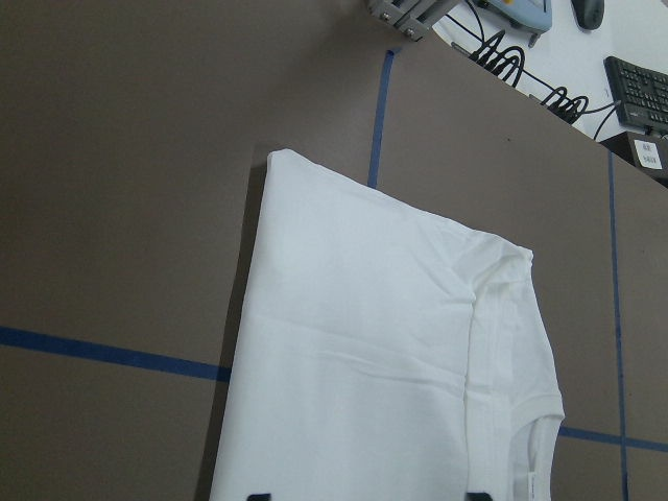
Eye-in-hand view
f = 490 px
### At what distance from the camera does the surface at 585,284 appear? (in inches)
24 in.

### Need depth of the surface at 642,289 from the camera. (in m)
0.67 m.

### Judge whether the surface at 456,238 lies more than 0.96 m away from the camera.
No.

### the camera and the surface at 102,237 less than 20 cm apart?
No.

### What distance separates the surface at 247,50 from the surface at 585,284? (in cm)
48 cm.

